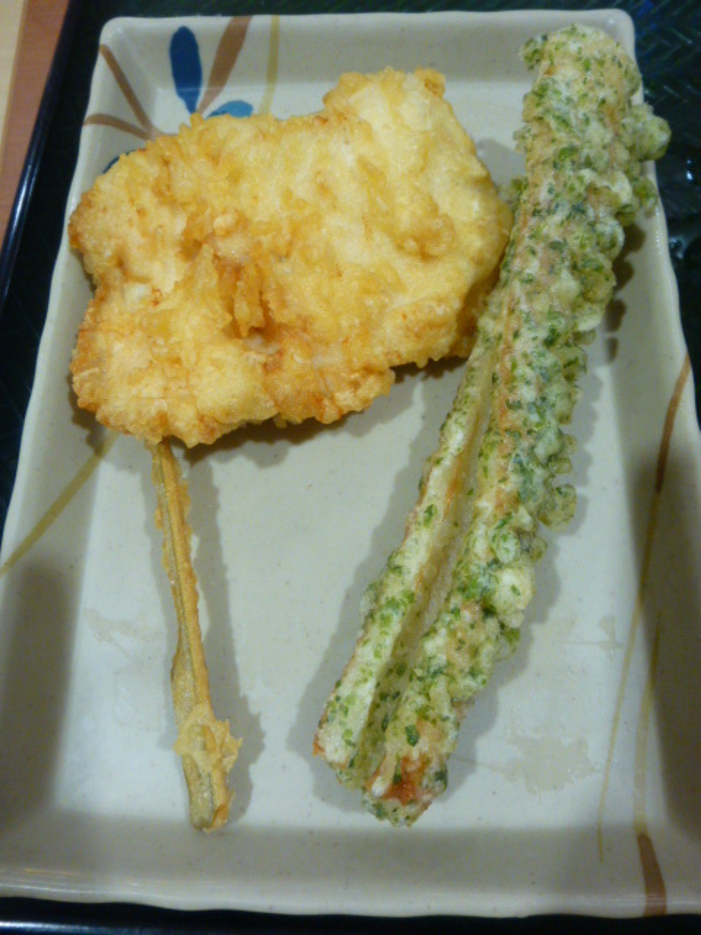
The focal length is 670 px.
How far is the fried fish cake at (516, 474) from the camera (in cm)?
14.6
